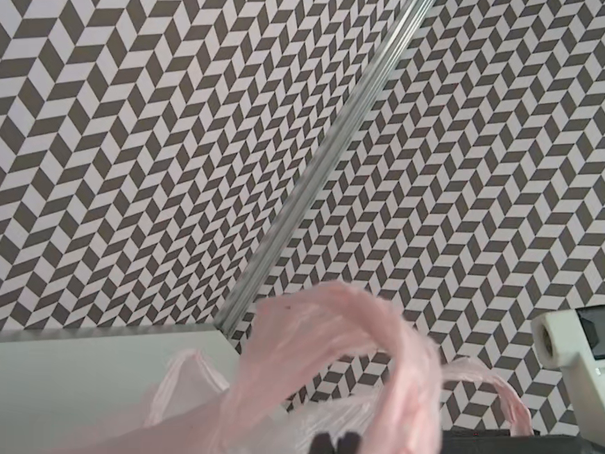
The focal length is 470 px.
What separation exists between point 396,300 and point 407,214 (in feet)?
0.427

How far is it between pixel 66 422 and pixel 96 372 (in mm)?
82

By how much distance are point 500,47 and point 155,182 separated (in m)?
0.555

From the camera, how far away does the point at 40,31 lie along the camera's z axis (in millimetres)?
406

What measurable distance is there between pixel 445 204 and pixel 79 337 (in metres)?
0.552

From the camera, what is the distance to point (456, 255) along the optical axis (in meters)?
0.719

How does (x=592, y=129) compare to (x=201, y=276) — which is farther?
(x=201, y=276)

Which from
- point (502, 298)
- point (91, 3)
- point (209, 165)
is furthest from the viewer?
point (502, 298)

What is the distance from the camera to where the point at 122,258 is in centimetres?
61.9

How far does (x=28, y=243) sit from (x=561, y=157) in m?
0.698

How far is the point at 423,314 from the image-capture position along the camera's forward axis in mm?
734

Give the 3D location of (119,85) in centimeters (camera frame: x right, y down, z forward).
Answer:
(-19.3, -14.1, 48.7)

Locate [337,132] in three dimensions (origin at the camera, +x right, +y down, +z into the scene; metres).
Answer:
(0.065, -0.156, 0.800)

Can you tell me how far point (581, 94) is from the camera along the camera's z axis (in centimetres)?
65.3

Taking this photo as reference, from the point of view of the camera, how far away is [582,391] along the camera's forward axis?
0.274 meters

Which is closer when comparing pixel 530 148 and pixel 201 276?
pixel 530 148

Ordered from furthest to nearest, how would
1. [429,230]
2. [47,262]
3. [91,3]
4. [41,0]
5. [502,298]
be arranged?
1. [429,230]
2. [502,298]
3. [47,262]
4. [91,3]
5. [41,0]

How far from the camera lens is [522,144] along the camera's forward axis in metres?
0.684

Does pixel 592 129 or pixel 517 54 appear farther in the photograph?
pixel 517 54

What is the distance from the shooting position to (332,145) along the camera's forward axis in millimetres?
804

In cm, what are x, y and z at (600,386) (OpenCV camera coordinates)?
(16.6, 8.1, 26.4)

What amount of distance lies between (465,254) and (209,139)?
0.411 meters

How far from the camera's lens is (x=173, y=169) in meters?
0.603
